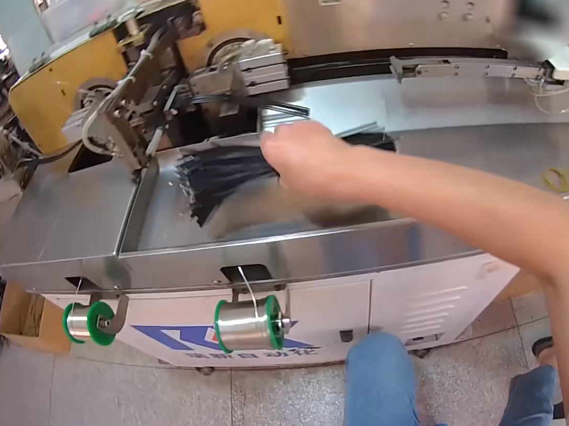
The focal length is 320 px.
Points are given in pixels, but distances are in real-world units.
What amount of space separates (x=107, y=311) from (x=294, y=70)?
0.51 meters

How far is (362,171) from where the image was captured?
260 millimetres

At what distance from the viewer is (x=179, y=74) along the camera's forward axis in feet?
1.59

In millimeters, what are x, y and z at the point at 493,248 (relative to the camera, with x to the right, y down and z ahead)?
(158, 27, 205)

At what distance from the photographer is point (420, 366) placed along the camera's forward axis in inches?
37.85

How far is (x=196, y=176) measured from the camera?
353mm

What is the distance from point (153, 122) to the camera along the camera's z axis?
0.44m

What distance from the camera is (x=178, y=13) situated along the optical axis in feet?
1.42

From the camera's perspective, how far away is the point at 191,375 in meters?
1.09

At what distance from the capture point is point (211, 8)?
0.40 m

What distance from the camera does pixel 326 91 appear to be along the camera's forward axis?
0.48m

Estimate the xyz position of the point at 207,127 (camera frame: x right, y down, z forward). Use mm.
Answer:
(-147, -159, 573)

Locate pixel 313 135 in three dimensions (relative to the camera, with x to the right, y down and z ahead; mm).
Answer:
(26, -73, 293)
